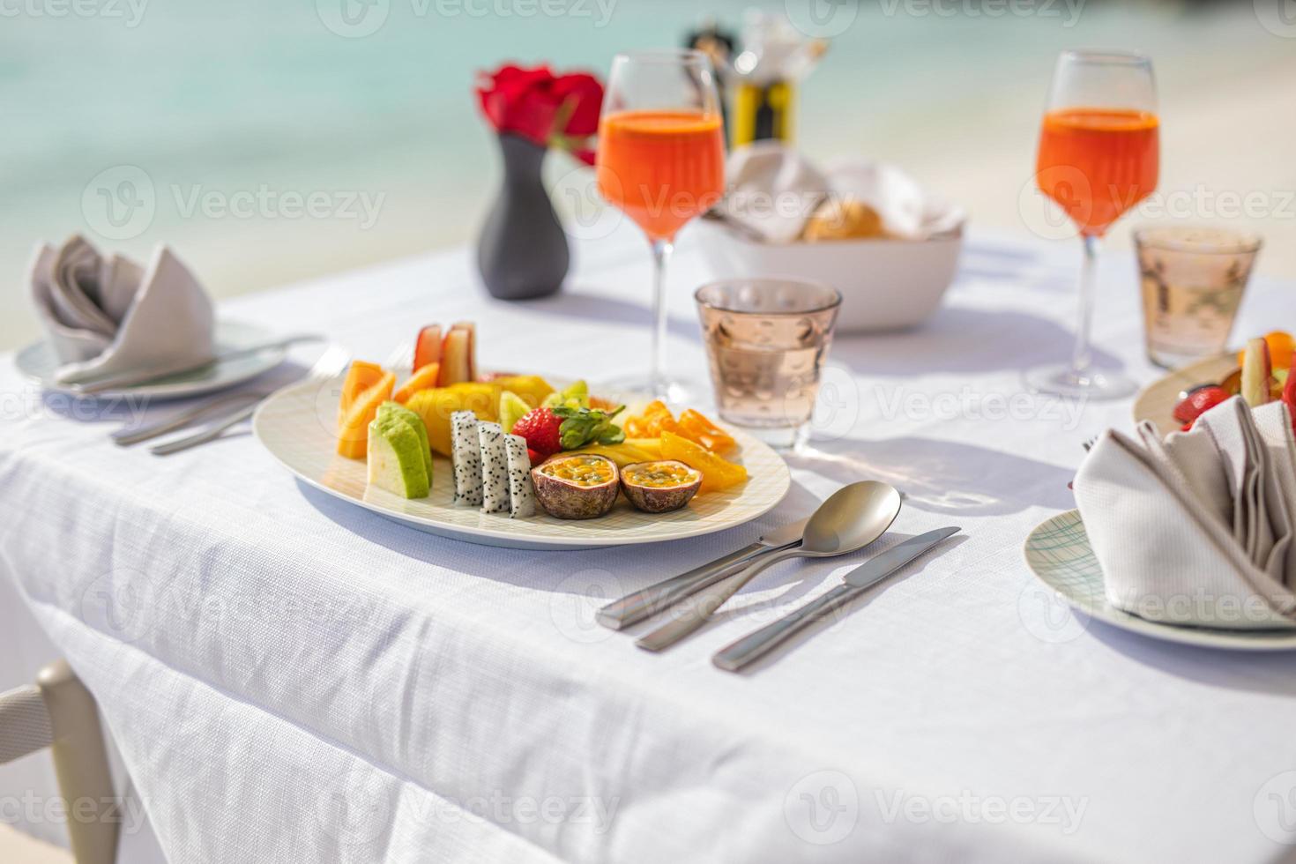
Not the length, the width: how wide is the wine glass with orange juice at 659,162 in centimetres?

8.1

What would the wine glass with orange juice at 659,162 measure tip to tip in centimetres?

22.5

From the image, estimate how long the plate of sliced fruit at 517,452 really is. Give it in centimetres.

28.6

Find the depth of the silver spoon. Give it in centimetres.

91.2

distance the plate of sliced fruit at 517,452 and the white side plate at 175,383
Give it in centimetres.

32.4

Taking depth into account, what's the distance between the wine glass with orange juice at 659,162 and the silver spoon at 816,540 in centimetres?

34.4

